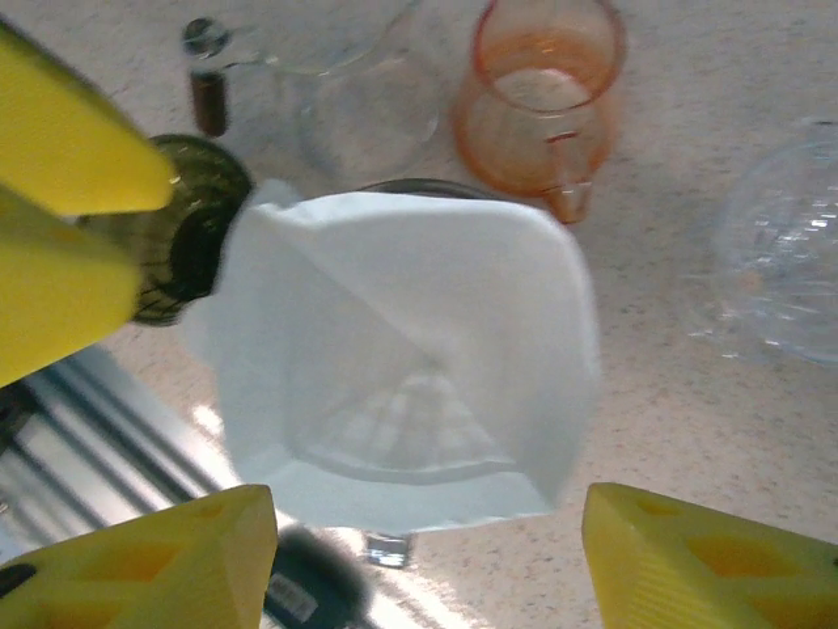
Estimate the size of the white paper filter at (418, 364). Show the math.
Physical size ≈ 10.8 cm
Edge pixels: (188, 344), (597, 381)
Size in pixels = sqrt((597 - 188)^2 + (381 - 344)^2) = 411 px
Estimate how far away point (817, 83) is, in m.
0.32
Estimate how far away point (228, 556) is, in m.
0.07
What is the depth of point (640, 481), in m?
0.30
